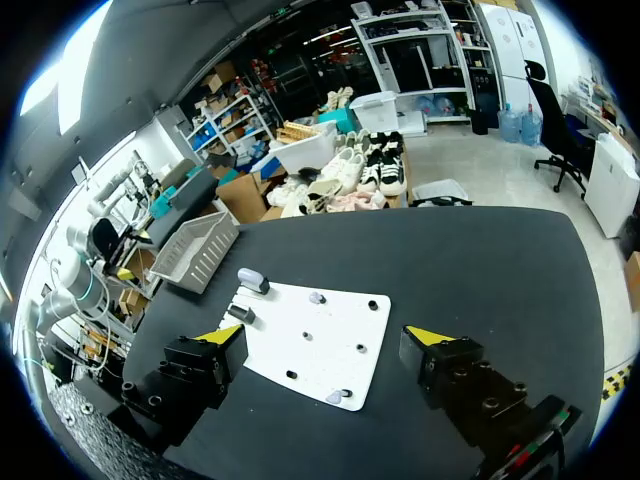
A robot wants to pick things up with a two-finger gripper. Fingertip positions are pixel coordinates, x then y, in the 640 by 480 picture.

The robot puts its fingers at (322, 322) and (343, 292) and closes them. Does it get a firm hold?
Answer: No

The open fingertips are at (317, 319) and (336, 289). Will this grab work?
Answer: No

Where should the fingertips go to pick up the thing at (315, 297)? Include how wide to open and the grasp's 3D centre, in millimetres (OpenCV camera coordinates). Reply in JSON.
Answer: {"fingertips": [[308, 302], [329, 298]], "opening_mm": 34, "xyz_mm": [-8, 74, 310]}

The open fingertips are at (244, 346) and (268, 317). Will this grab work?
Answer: No

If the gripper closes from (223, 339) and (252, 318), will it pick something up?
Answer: No

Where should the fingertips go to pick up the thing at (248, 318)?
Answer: [[233, 330], [256, 303]]

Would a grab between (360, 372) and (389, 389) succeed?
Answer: No

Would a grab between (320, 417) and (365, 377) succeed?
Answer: Yes

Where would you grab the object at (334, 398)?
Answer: [[327, 387], [355, 405]]

